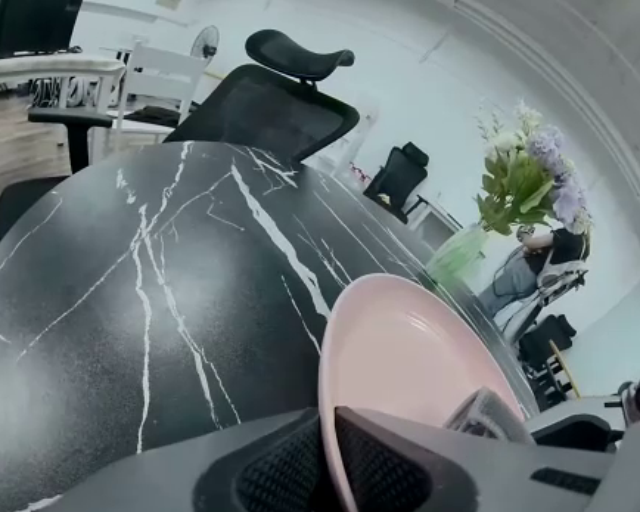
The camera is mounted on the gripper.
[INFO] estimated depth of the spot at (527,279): 113.4 centimeters
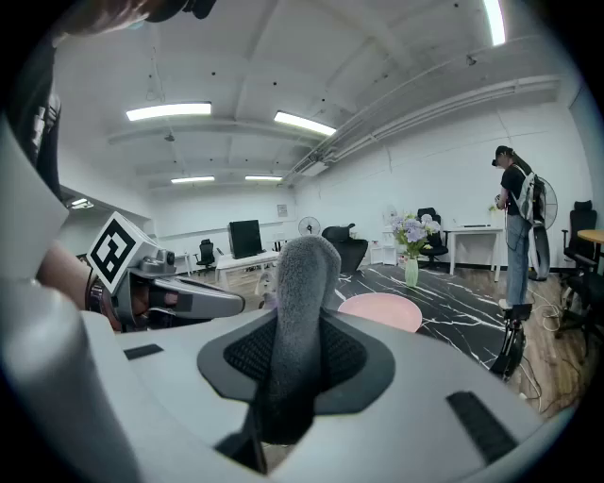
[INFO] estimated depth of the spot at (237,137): 276.2 centimeters
